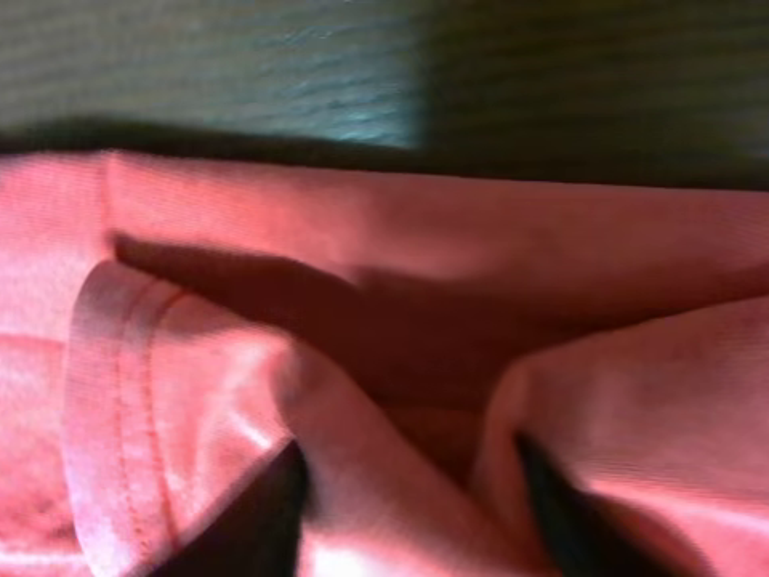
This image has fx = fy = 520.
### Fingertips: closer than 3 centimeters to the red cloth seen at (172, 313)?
No.

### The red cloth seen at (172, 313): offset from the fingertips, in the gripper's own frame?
4.6 centimeters to the left, 2.3 centimeters up and 2.0 centimeters forward.

